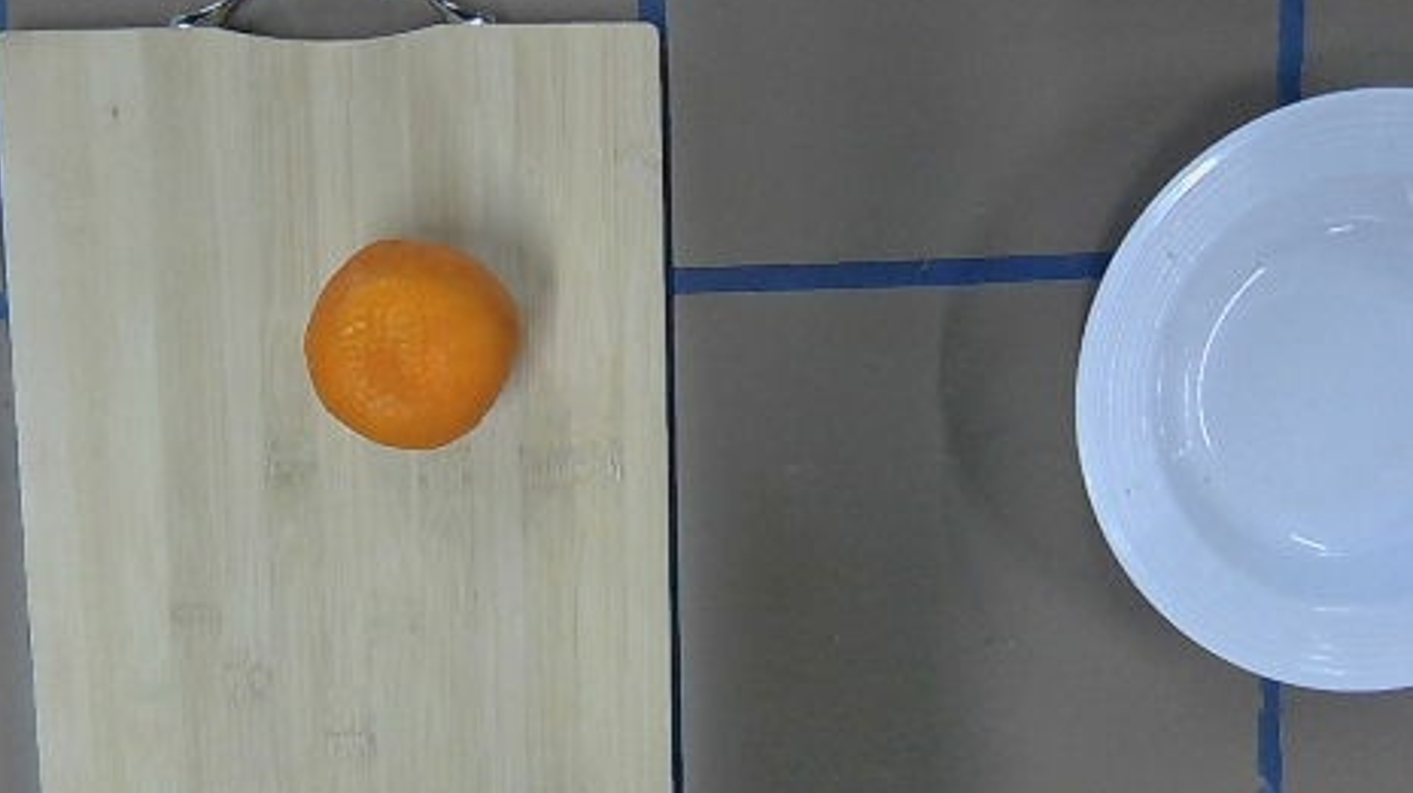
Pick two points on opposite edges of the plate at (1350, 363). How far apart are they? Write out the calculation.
True size ≈ 22.1 cm
Opposite edges: (1346, 92), (1346, 688)
Apparent size = 688 - 92 = 596 px
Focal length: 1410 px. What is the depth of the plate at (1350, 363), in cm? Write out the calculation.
Depth = focal length × true size / apparent size = 1410 × 22.1 / 596 = 52.3 cm
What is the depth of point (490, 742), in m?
0.545
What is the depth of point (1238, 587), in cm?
52.8
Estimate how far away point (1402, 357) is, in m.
0.542
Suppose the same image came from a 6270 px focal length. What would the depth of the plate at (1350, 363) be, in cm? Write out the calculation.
Depth = focal length × true size / apparent size = 6270 × 22.1 / 596 = 232.5 cm
